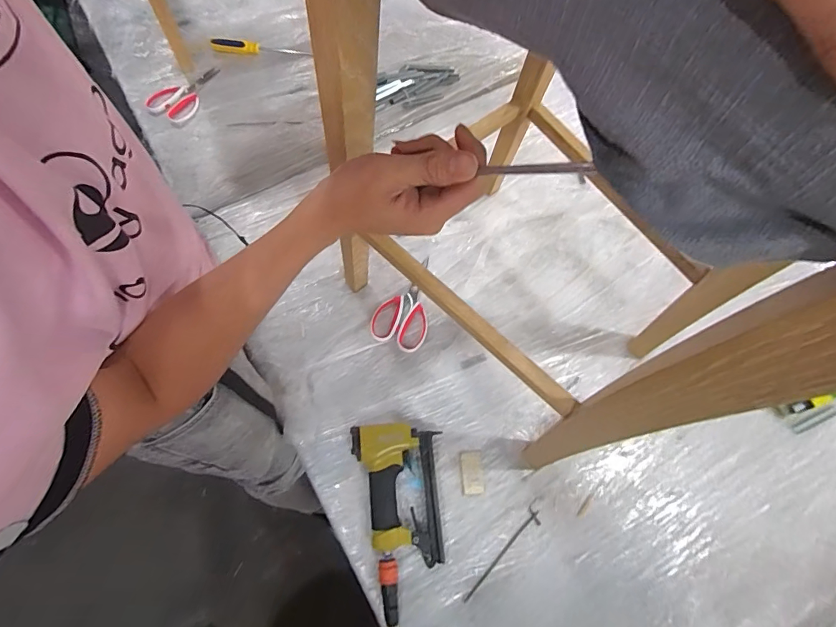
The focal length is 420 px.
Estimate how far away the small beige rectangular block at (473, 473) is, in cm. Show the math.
Opposite edges: (469, 451), (474, 496)
Actual span ≈ 7.2 cm
Span in the image = √((474 - 469)² + (496 - 451)²) = 45 px
Depth = focal length × actual span / span in the image = 420 × 7.2 / 45 = 67.2 cm
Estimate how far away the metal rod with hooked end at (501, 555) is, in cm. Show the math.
Opposite edges: (537, 508), (467, 602)
Actual span ≈ 17.7 cm
Span in the image = √((537 - 467)² + (602 - 508)²) = 117 px
Depth = focal length × actual span / span in the image = 420 × 17.7 / 117 = 63.5 cm
